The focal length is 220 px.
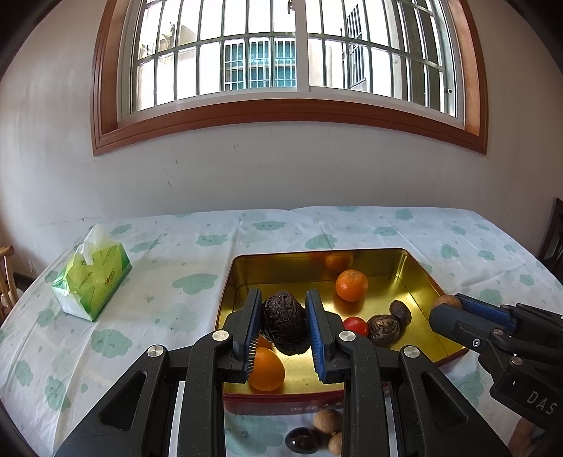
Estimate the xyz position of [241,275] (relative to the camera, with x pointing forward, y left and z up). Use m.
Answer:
(0.273, 0.053, -0.049)

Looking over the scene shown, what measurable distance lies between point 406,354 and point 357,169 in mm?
625

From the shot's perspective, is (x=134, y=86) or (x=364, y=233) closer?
(x=364, y=233)

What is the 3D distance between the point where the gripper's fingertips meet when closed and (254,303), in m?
0.030

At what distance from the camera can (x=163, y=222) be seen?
475mm

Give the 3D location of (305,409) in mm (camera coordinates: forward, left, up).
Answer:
(128, -18, -132)

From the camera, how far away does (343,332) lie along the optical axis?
0.080m

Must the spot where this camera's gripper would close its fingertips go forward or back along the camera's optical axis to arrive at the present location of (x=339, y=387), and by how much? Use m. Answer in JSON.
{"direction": "forward", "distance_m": 0.027}

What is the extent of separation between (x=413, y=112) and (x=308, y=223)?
618 millimetres

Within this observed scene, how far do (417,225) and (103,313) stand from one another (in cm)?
63.6

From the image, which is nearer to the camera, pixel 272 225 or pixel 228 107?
pixel 272 225

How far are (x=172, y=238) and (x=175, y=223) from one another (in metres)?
0.073

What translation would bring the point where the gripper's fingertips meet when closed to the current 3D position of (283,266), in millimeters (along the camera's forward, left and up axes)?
(145, -1, -1)

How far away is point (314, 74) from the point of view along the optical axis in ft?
2.096

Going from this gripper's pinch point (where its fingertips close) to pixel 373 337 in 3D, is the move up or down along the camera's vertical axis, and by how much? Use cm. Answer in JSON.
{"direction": "down", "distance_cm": 6.5}

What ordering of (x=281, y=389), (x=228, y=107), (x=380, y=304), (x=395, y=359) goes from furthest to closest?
(x=228, y=107)
(x=380, y=304)
(x=281, y=389)
(x=395, y=359)

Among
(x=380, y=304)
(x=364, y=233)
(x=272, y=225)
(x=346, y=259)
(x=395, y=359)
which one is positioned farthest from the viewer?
(x=272, y=225)

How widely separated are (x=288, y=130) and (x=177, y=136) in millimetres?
330

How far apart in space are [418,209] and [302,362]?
0.545 metres

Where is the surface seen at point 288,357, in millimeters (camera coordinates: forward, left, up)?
(190, -6, -118)

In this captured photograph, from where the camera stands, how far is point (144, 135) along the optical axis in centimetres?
52.3

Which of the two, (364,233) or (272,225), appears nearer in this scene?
(364,233)

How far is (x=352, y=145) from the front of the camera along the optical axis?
1.878 ft

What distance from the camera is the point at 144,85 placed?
606 millimetres

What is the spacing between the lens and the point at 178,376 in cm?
6.4

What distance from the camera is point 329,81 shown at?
0.656m

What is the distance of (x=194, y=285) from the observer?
28.5cm
